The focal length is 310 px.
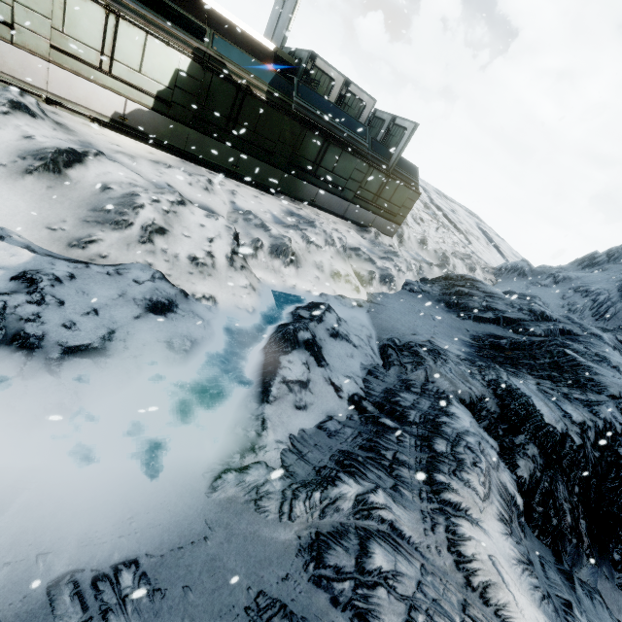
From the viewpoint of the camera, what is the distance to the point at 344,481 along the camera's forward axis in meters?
3.88

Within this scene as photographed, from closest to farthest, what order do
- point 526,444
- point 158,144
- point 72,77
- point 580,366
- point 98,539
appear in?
point 98,539, point 526,444, point 580,366, point 72,77, point 158,144

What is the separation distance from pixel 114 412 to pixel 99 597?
2.03 metres

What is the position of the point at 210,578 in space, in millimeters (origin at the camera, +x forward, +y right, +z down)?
(2869, -928, 2470)

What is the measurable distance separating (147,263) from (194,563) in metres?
5.14

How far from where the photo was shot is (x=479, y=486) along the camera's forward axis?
402 centimetres

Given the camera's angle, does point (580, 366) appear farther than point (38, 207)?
Yes

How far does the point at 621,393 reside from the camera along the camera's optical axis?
6898mm

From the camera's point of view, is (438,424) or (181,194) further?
(181,194)

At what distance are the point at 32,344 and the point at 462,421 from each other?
6430mm

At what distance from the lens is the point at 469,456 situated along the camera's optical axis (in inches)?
174

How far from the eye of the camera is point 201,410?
15.7ft

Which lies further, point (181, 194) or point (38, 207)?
point (181, 194)

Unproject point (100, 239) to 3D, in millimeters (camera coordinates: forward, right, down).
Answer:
(5957, -4030, -1368)

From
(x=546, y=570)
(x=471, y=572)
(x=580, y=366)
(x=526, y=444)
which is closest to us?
(x=471, y=572)

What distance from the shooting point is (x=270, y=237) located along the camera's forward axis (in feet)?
30.0

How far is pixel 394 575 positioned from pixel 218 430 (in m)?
2.77

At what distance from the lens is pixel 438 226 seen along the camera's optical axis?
92.5 feet

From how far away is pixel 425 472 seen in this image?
13.7ft

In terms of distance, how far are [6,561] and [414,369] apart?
673 cm

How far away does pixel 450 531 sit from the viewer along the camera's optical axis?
350 centimetres

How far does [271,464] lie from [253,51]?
13825 millimetres

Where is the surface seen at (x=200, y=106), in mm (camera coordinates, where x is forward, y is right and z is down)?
(10000, -3547, -6578)
